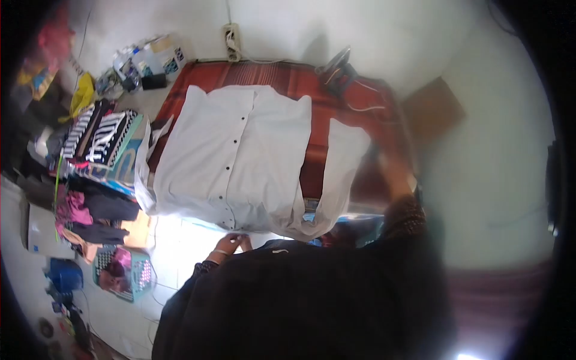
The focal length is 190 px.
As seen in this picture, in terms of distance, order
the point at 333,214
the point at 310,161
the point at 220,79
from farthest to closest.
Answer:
1. the point at 220,79
2. the point at 310,161
3. the point at 333,214

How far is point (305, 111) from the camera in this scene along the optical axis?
0.57 m

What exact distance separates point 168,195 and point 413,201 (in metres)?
0.70

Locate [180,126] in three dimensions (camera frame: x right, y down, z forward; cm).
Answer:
(-32.2, -20.5, 52.8)

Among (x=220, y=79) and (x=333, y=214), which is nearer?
(x=333, y=214)

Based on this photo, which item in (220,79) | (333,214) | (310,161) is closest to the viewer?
(333,214)

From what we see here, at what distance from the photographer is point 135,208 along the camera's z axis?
101.0 cm

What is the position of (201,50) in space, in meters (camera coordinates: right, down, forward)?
(-0.375, -0.677, 0.668)

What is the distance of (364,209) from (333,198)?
12.2 centimetres

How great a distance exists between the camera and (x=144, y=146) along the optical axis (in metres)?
0.51

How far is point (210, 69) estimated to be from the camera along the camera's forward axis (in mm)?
665

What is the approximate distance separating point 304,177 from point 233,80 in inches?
19.42

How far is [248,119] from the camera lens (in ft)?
1.84

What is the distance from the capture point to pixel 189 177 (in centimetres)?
50.4

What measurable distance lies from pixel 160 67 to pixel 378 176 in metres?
1.00

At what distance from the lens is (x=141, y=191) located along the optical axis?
501 millimetres

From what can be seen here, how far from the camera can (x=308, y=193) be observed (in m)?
0.52

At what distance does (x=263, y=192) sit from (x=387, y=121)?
57.2cm

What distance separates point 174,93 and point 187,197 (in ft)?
1.50

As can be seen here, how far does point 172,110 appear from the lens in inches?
22.98

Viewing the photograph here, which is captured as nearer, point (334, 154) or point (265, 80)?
point (334, 154)

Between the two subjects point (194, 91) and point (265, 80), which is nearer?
point (194, 91)

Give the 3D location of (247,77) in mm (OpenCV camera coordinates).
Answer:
(-122, -454, 656)
